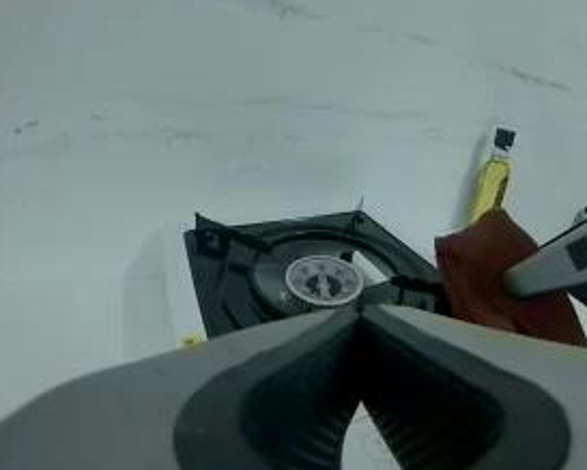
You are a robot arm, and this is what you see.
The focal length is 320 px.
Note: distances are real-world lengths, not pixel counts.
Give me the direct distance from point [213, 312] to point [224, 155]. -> 17.7 cm
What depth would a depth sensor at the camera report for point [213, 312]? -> 24.6 cm
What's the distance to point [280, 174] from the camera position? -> 38.6 cm
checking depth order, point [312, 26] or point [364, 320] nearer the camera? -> point [364, 320]
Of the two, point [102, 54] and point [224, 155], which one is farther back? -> point [224, 155]
